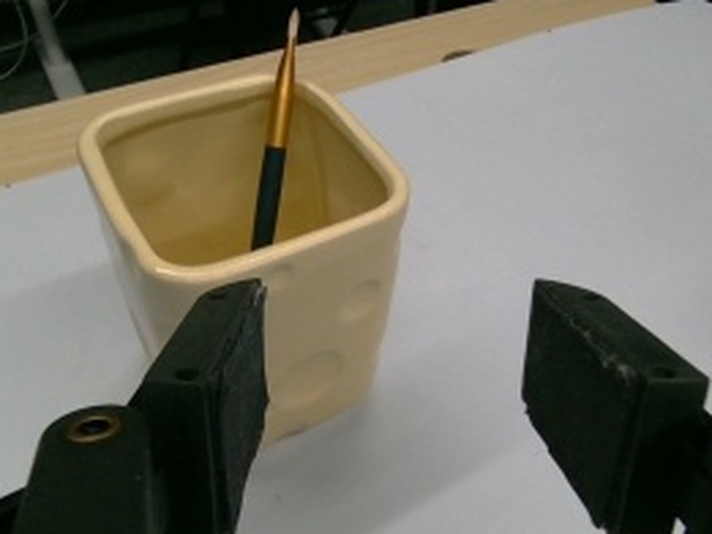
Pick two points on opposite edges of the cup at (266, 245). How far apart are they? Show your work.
Real size ≈ 12.5 cm
Edge pixels: (216, 84), (321, 417)
Size in the image = √((321 − 216)² + (417 − 84)²) = 349 px
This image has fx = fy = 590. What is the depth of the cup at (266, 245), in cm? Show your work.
Distance from the camera = focal length × real size / size in the image = 590 × 12.5 / 349 = 21.1 cm
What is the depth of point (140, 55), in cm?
163.9
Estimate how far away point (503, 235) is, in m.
0.323
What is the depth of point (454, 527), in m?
0.222
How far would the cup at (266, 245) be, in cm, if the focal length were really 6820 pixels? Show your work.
Distance from the camera = focal length × real size / size in the image = 6820 × 12.5 / 349 = 244.3 cm
